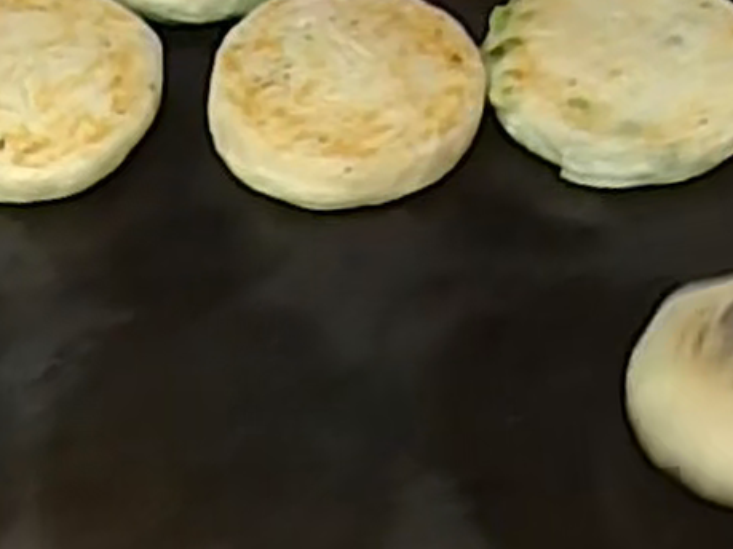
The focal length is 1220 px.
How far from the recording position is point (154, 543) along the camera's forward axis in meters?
0.42

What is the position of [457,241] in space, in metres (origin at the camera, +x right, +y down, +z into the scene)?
(0.037, -0.014, 0.514)

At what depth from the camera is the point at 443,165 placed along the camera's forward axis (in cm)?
51.4

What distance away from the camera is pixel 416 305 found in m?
0.49

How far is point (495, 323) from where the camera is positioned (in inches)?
19.07

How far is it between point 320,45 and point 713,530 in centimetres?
25.7

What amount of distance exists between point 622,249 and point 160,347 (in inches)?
7.64

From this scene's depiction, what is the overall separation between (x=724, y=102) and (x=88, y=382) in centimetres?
29.1

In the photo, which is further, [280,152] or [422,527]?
[280,152]

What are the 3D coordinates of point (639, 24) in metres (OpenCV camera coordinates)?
(0.121, -0.112, 0.556)

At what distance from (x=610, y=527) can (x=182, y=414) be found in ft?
0.51

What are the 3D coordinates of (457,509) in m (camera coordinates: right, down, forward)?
(0.031, 0.082, 0.431)

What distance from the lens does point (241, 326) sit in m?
0.47

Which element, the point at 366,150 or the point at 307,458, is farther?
the point at 366,150

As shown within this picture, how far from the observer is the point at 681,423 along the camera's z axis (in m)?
0.41

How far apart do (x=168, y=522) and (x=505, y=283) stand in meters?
0.17

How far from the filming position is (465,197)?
1.734ft

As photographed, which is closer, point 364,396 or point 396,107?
point 364,396

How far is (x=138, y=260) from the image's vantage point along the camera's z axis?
496 mm

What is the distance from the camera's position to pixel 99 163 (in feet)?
1.64

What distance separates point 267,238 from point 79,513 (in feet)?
0.47
